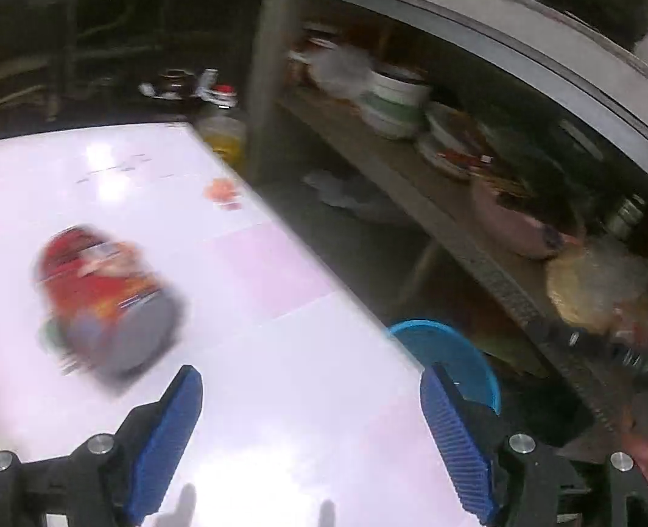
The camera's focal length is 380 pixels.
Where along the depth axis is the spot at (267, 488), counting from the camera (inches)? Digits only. 7.3
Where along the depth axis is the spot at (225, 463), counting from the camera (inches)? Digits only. 7.4
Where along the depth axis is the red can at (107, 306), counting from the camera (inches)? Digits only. 6.8
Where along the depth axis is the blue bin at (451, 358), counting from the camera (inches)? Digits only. 27.2
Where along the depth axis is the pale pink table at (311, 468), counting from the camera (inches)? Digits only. 7.9
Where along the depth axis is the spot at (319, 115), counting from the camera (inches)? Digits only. 35.5
